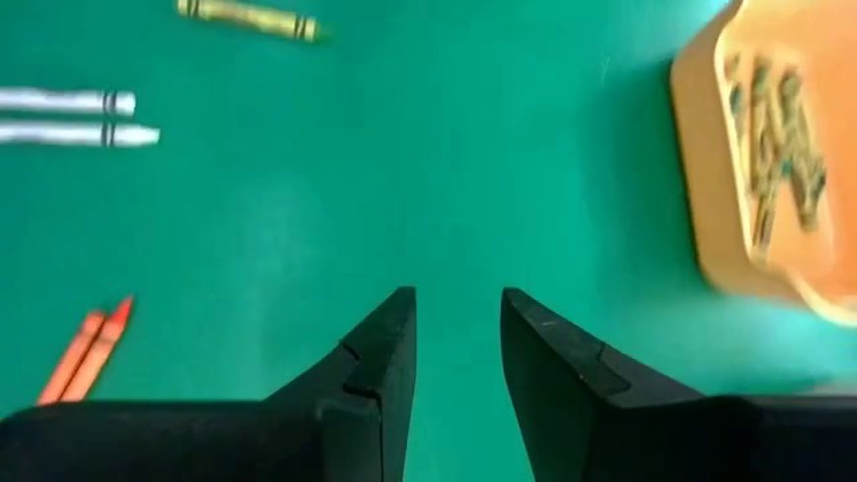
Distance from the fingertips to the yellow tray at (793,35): 36.1 centimeters.
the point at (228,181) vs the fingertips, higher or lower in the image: Higher.
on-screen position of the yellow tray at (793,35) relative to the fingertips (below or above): Above.
